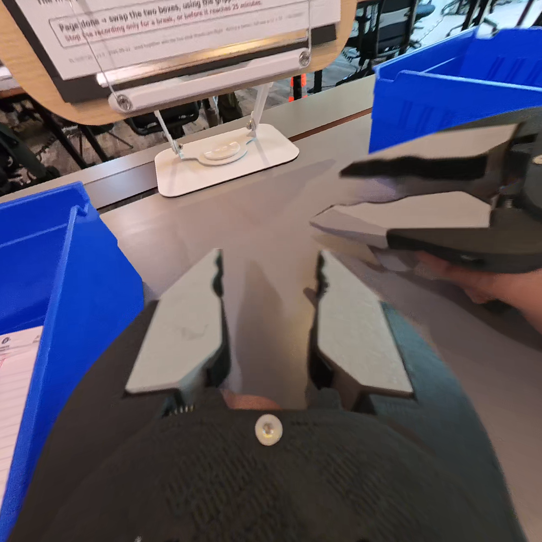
please estimate depth for the point at (x=38, y=209)
Reply in plain English.
=> 16.6 centimeters or so.
Is the grey bench located at (x=234, y=223) located more distant from the camera compared to the blue bin located at (x=88, y=293)?
=> yes
how far away is the point at (x=297, y=11) from the camera in this shot
Reply in plain English.
=> 23.1 centimeters, roughly.
distance camera the point at (x=504, y=451)
Reply in plain English.
=> Estimated at 12.8 centimeters.
